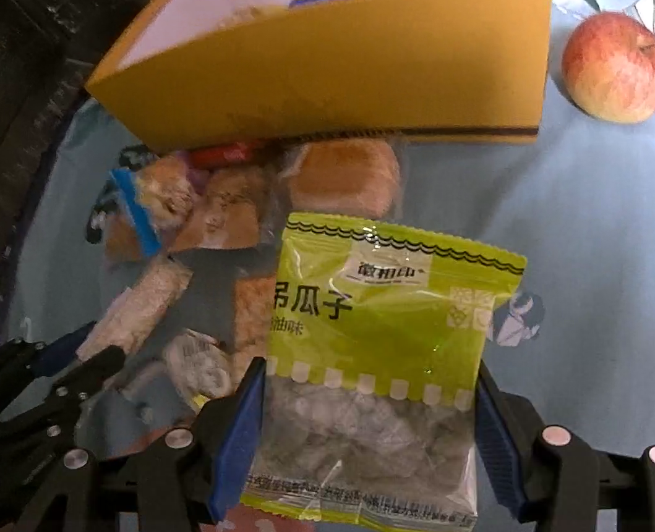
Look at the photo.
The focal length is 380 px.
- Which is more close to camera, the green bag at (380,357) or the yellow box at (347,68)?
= green bag
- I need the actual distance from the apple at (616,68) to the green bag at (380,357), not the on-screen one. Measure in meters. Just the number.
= 0.204
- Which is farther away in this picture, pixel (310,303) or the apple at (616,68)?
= apple at (616,68)
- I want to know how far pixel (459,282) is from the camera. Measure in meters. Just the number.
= 0.097
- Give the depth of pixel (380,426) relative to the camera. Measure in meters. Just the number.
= 0.095
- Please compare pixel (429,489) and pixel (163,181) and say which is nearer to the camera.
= pixel (429,489)
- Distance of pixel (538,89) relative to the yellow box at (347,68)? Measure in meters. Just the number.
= 0.102
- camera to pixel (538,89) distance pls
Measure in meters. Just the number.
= 0.160
